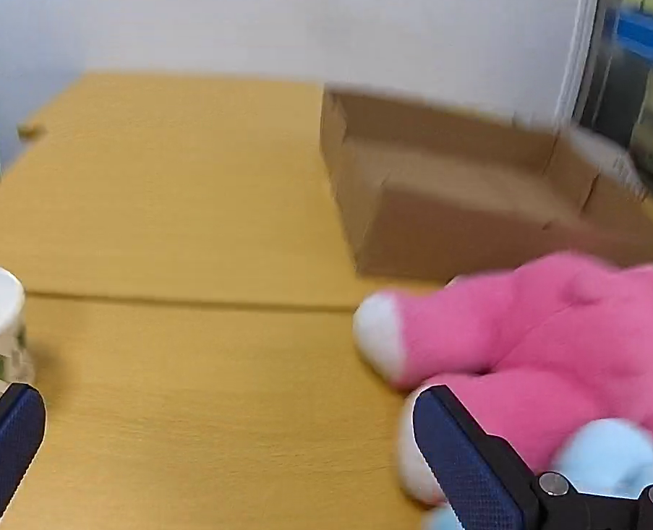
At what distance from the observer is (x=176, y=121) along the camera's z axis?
637mm

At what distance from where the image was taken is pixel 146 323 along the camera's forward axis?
0.30 m

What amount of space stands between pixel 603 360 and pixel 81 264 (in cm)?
39.5

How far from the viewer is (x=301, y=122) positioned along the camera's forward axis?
71.3cm

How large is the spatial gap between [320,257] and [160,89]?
1.917 ft

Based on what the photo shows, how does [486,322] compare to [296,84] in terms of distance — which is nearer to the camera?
[486,322]

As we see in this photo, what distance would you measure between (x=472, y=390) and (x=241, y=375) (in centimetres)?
14.7

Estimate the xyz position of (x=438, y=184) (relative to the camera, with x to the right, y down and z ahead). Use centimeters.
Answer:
(15.5, -10.7, 58.7)

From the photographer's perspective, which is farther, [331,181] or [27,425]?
[331,181]

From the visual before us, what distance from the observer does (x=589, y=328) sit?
9.49 inches

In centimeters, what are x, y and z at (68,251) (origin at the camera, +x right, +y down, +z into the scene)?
(-22.4, -1.1, 34.3)

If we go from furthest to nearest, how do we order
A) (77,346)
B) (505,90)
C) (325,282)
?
(505,90) → (325,282) → (77,346)

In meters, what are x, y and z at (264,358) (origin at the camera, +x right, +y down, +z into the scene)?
(-0.041, 0.064, 0.298)

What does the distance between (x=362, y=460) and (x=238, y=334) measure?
0.414 feet

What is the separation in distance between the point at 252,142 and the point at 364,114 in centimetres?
16.9

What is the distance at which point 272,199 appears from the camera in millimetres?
479

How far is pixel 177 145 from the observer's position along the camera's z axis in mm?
559

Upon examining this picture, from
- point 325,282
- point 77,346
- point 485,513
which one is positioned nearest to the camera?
point 485,513

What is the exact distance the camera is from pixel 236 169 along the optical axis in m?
0.53

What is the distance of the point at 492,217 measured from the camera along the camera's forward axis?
384 mm

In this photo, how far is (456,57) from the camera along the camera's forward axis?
102.4 cm

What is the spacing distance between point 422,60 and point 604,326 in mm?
949
